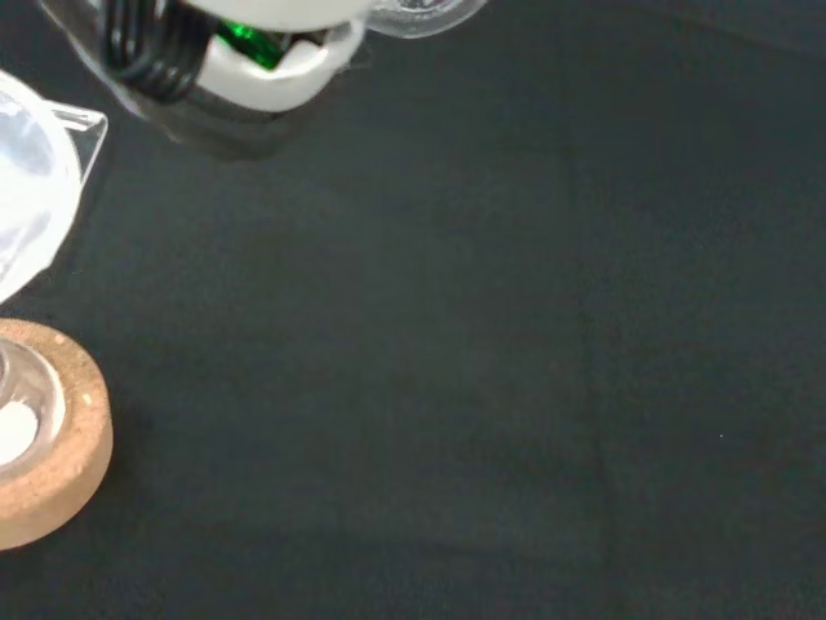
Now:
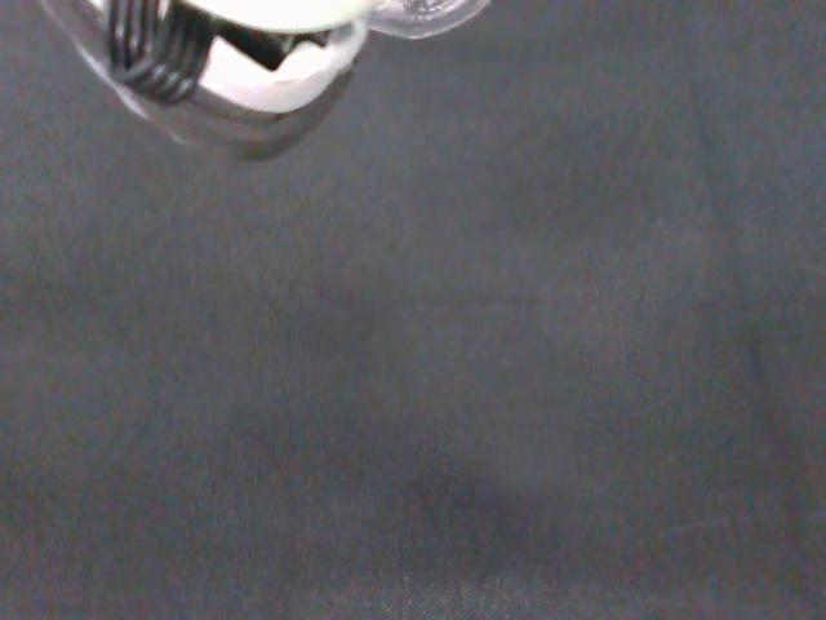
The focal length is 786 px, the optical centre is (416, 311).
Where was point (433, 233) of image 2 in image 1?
[428, 349]
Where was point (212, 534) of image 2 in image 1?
[298, 516]
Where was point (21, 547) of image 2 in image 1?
[183, 513]
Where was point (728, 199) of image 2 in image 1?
[598, 351]
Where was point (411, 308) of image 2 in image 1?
[414, 394]
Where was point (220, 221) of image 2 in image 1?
[298, 326]
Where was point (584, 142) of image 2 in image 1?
[518, 304]
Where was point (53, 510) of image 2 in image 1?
[202, 494]
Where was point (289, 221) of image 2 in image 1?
[341, 331]
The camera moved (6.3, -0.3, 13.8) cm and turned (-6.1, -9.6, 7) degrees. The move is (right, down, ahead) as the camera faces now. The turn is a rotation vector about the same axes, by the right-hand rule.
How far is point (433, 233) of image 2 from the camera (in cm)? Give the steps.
In image 1: (428, 349)
Lens distortion: small
Corrected for the turn = (428, 349) rotated by (6.1, 9.6, -7) degrees = (561, 255)
Disparity in x = 561 - 433 = 128 px
Pixels from centre = 561 - 416 = 145 px
Depth = (focal length * move right - pixels from centre * move ahead) / disparity = (786 * 6.3 - 145 * 13.8) / 128 = (4951.8 - 2001) / 128 = 2950.8 / 128 = 23.1 cm
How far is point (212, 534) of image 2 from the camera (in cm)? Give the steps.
In image 1: (298, 516)
Lens distortion: small
Corrected for the turn = (298, 516) rotated by (6.1, 9.6, -7) degrees = (451, 432)
Disparity in x = 451 - 212 = 239 px
Pixels from centre = 451 - 416 = 35 px
Depth = (focal length * move right - pixels from centre * move ahead) / disparity = (786 * 6.3 - 35 * 13.8) / 239 = (4951.8 - 483) / 239 = 4468.8 / 239 = 18.7 cm
